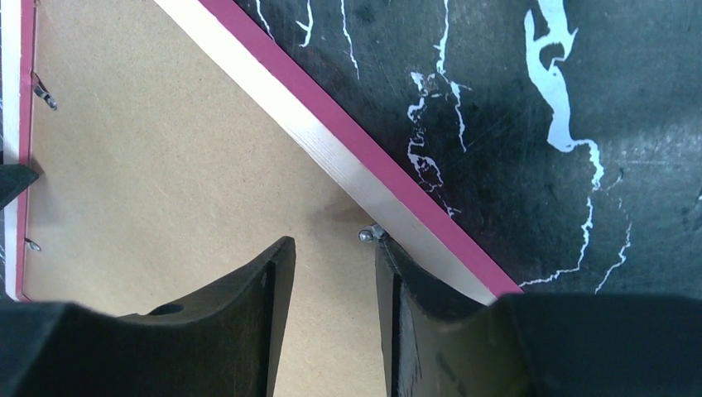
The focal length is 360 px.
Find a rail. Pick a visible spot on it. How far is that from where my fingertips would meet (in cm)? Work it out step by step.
Where the fingertips would meet: pixel (332, 244), depth ~ 14.9 cm
Rail: pixel (331, 141), depth ~ 14.1 cm
Forward = object depth - fingertip depth = 14.1 - 14.9 = -0.8 cm
Right of the fingertips ~ 0.0 cm
Down from the fingertips ~ -4.2 cm
Total distance = sqrt(forward**2 + right**2 + down**2) = sqrt((-0.8)**2 + 0.0**2 + (-4.2)**2) = 4.3 cm
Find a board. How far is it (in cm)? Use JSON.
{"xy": [165, 165], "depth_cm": 18.9}
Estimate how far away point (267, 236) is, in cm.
18.1
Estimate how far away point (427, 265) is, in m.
0.15
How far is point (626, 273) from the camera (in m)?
0.13
